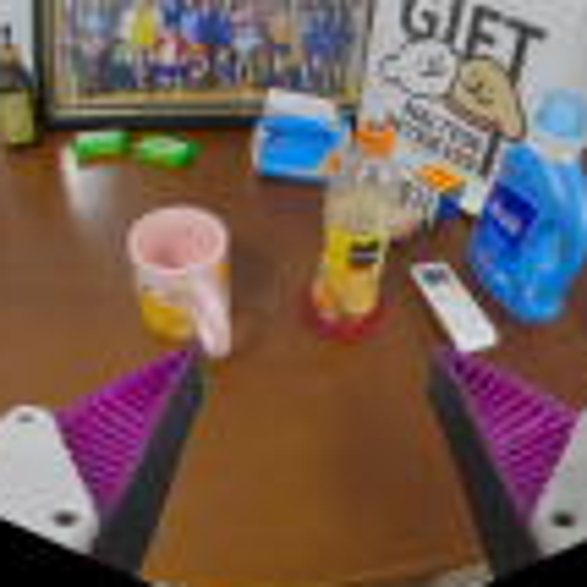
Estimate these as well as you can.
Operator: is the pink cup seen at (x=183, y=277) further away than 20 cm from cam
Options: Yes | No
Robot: Yes
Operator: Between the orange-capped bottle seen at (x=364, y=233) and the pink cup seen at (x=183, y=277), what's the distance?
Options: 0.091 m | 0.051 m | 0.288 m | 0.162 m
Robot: 0.162 m
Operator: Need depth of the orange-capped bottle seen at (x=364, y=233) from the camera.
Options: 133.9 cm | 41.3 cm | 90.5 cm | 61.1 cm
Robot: 41.3 cm
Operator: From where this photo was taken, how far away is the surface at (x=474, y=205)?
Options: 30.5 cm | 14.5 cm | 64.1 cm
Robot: 64.1 cm
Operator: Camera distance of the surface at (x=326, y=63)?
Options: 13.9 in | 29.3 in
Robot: 29.3 in
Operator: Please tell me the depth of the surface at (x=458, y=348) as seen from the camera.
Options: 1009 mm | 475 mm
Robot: 475 mm
